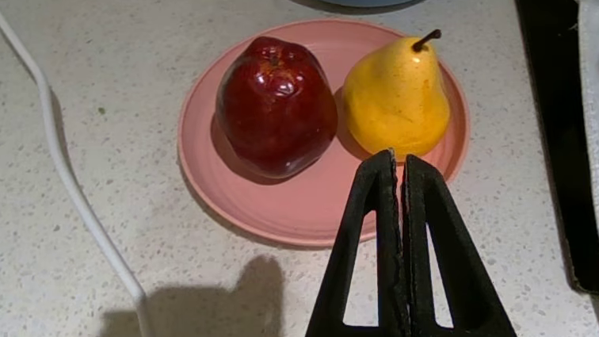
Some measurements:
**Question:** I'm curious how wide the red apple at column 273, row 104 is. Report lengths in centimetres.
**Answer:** 7.4

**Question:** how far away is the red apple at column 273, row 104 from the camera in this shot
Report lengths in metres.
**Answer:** 0.283

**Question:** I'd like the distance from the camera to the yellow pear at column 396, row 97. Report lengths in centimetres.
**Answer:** 30.3

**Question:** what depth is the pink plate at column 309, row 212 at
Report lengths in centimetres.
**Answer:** 31.3

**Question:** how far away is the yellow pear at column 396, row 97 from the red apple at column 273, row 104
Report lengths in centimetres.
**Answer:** 7.3

